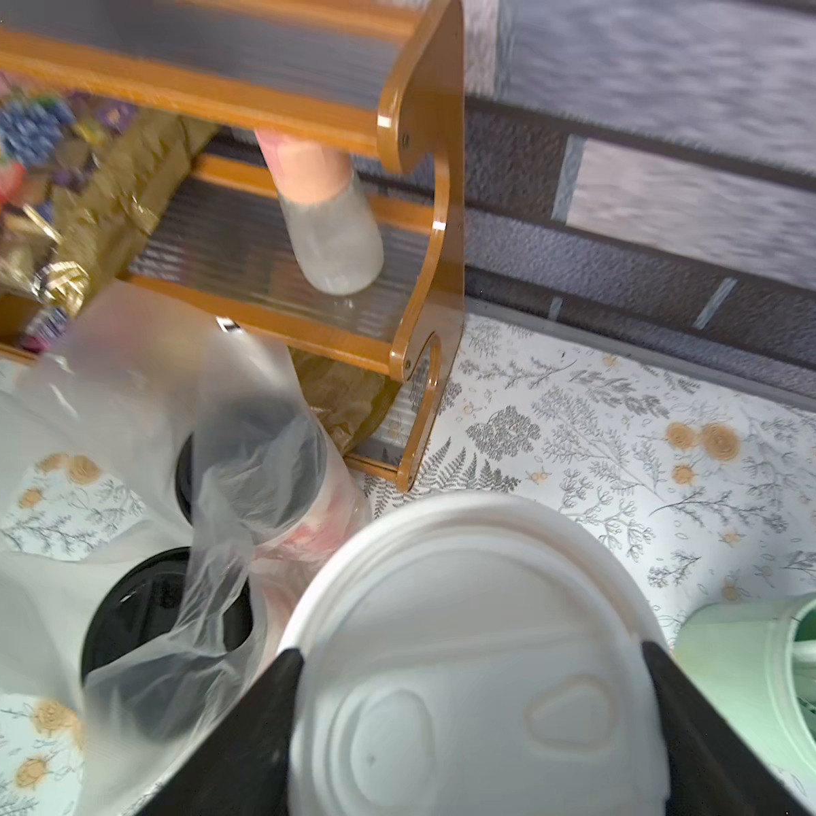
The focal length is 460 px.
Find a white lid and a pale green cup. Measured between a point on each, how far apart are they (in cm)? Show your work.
White lid: pixel (473, 621), depth ≈ 8.5 cm
Pale green cup: pixel (736, 638), depth ≈ 30.9 cm
Offset in the image plane ≈ 21.2 cm
Depth offset = 30.9 − 8.5 = 22.4 cm
Straight-line distance = √(offset in the image plane² + depth offset²) = √(21.2² + 22.4²) = 30.8 cm
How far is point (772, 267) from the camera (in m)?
0.407
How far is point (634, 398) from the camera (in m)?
0.491
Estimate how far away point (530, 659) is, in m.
0.082
